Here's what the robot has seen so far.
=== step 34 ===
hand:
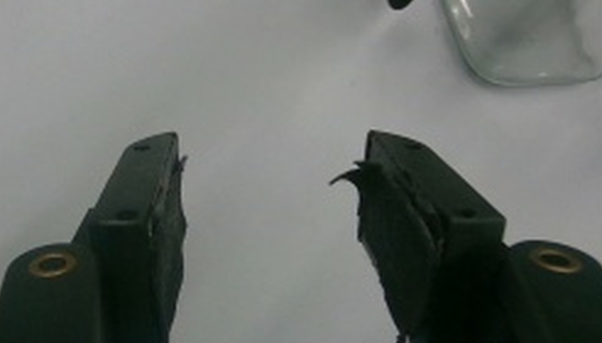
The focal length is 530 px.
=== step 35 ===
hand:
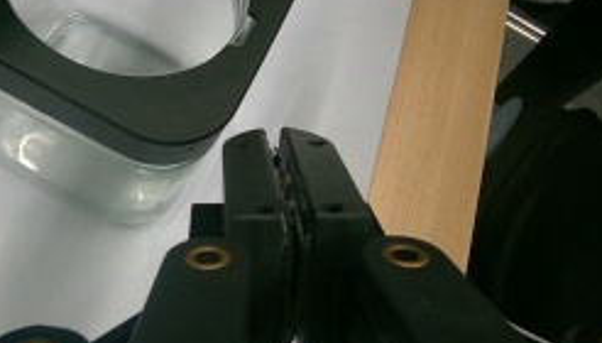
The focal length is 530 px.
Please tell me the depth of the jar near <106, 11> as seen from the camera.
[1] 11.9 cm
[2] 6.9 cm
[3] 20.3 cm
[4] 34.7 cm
[3] 20.3 cm
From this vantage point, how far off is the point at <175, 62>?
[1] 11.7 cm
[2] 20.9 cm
[2] 20.9 cm
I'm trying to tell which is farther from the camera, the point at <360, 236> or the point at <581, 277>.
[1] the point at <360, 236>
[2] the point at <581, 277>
[2] the point at <581, 277>
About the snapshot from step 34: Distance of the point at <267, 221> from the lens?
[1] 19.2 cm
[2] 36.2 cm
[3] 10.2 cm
[1] 19.2 cm
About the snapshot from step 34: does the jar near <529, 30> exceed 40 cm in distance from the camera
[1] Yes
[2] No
[2] No
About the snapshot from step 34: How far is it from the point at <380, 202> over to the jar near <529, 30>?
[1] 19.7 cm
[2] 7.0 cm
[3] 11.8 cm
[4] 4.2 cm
[1] 19.7 cm
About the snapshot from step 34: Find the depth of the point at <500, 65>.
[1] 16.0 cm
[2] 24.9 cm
[2] 24.9 cm
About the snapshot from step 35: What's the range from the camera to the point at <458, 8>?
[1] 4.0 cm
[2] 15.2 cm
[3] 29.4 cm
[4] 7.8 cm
[3] 29.4 cm
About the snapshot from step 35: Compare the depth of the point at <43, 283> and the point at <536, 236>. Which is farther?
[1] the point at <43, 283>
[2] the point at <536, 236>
[2] the point at <536, 236>
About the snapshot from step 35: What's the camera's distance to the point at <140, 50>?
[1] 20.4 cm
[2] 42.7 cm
[1] 20.4 cm
